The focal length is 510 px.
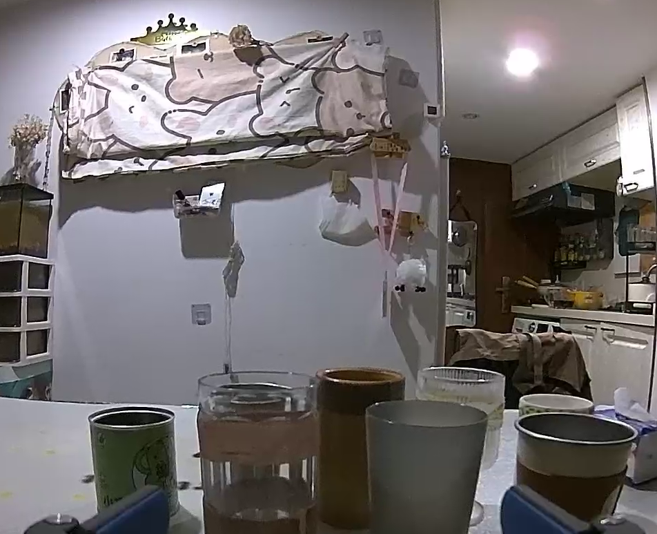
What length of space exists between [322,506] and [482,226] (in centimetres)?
335.9

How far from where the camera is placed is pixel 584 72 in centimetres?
193.0

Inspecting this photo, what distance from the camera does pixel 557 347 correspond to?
1.336 m

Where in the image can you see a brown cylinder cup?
(359, 443)

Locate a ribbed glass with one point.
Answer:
(463, 392)

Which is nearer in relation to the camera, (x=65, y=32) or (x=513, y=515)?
(x=513, y=515)

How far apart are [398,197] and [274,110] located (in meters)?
0.415

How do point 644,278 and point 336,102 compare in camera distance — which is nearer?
point 336,102

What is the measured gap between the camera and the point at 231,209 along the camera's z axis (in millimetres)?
1378

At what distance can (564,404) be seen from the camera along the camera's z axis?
364 mm

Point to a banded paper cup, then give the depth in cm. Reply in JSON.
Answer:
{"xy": [573, 464], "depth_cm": 24.9}

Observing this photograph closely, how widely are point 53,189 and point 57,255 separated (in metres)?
0.199

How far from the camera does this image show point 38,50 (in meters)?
1.394

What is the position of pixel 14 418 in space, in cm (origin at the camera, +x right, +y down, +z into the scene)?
(-45.8, 19.8, 61.8)

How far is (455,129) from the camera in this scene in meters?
2.896

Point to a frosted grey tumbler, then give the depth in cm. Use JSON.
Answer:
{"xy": [423, 495], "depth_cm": 25.7}

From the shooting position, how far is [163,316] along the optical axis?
1.355 m

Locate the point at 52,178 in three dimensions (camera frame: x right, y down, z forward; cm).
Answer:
(-81.4, -29.5, 136.5)

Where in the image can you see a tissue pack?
(642, 443)

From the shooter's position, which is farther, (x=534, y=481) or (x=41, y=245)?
(x=41, y=245)

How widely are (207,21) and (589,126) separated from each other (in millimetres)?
2006

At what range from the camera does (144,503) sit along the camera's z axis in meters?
0.104
